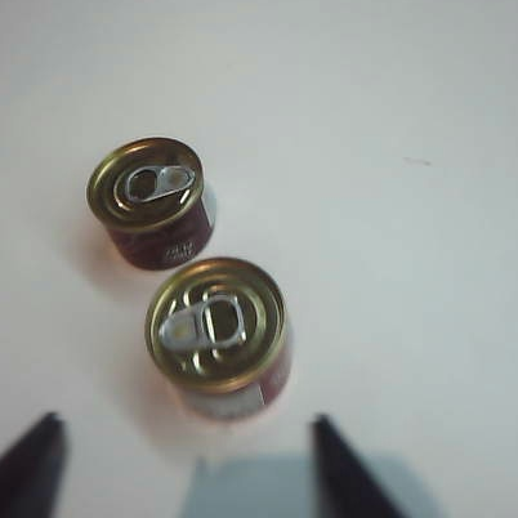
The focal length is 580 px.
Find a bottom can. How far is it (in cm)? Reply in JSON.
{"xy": [218, 334], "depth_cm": 22.0}
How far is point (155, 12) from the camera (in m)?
0.422
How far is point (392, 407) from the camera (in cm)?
23.1
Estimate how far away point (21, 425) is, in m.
0.248
